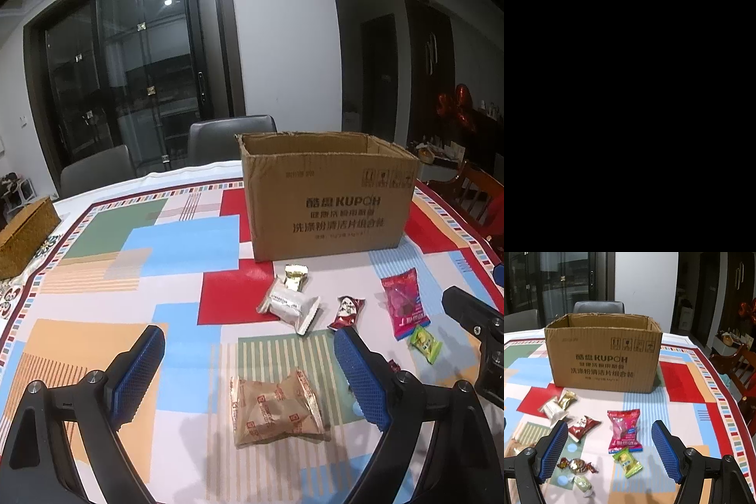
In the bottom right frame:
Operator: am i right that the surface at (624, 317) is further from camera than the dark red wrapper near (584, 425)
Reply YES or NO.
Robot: YES
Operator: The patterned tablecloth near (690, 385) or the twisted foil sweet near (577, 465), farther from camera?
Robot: the patterned tablecloth
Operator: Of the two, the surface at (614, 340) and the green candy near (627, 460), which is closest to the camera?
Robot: the green candy near (627, 460)
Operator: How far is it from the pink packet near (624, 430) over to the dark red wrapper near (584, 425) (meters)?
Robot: 0.072 meters
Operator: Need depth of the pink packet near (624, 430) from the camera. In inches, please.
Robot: 8.9 inches
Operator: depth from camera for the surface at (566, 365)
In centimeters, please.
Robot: 28.9 centimeters
